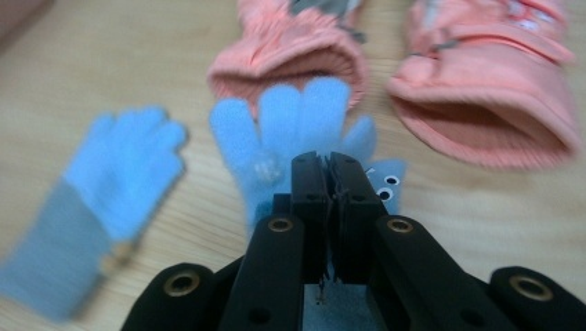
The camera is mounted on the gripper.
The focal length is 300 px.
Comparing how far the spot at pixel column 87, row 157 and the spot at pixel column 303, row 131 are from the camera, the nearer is the spot at pixel column 303, row 131.
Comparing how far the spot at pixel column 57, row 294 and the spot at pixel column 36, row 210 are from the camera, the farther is the spot at pixel column 36, row 210.
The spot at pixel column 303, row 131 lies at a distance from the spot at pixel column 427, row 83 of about 9.4 cm.
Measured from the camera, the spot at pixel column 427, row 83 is 16.0 cm away.
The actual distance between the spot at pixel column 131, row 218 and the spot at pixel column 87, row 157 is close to 6.1 cm.
